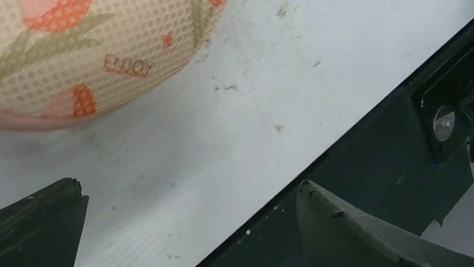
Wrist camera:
(1) Are the gripper and the fabric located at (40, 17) aligned to within 50 millimeters?
Options: Yes | No
Solution: No
(2) How much further along its pointing direction must the tool tip go to reach the level of the fabric?
Options: 34 millimeters | 7 millimeters | 16 millimeters
Solution: 34 millimeters
